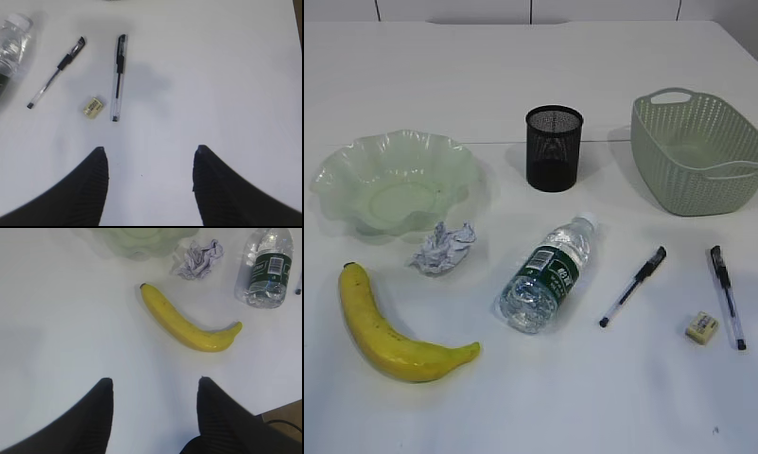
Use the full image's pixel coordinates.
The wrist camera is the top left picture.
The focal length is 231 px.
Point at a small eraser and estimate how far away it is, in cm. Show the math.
Pixel: (92, 107)
Edges: (86, 115), (100, 99)
Size in pixels = √((100 − 86)² + (115 − 99)²) = 21 px
Real size ≈ 3.4 cm
Distance from the camera = focal length × real size / size in pixels = 231 × 3.4 / 21 = 37.4 cm
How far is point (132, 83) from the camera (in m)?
0.401
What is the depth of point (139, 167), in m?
0.384
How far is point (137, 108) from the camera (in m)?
0.396
